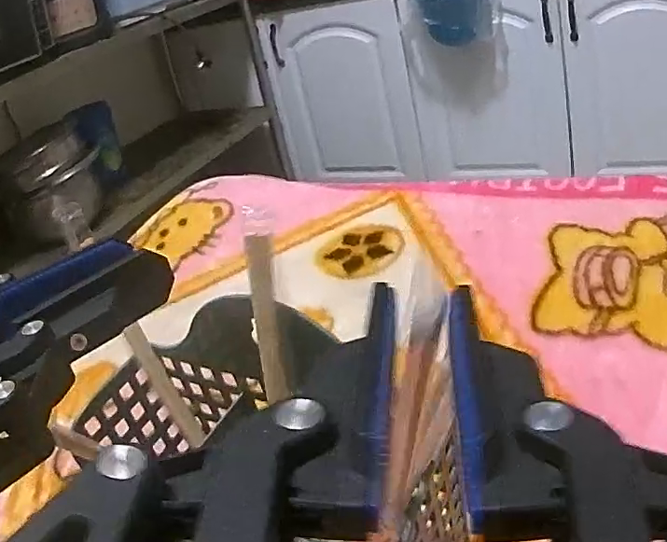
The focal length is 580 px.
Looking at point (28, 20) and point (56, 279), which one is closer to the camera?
point (56, 279)

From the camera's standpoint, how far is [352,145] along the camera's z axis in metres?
1.651

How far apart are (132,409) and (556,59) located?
128.7cm

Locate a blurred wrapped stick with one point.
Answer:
(417, 371)

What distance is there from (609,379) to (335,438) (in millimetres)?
329

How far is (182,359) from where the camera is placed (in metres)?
0.297

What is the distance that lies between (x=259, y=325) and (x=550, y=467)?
0.164 meters

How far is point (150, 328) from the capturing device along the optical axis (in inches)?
21.33

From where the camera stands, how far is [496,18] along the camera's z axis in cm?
124.9

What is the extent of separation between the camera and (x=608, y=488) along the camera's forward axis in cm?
6.5

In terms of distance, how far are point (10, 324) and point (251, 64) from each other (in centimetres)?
158.0

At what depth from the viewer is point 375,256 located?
0.560 m

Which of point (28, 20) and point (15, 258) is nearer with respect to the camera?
point (28, 20)

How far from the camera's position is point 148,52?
65.72 inches

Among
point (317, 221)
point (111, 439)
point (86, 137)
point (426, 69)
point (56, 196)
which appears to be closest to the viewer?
point (111, 439)

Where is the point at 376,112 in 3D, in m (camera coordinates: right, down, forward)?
(0.116, -0.440, 1.549)

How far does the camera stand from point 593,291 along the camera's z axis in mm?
426

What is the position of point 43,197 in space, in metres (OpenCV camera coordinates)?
(-0.590, -0.121, 1.047)
